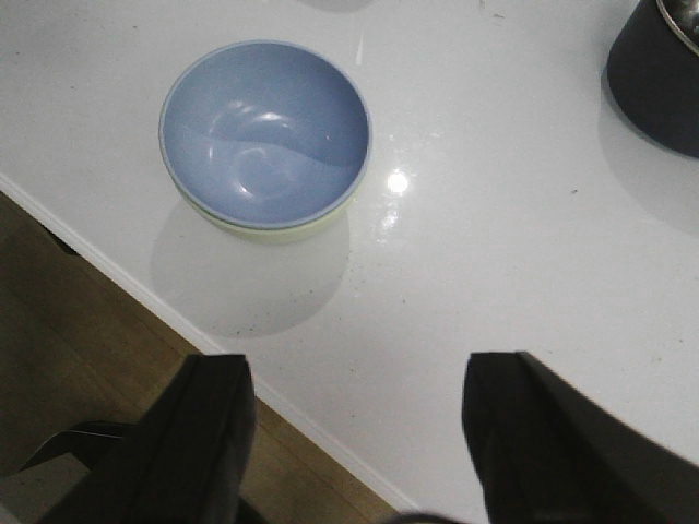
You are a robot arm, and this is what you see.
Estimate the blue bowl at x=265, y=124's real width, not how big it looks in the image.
Roughly 13.2 cm
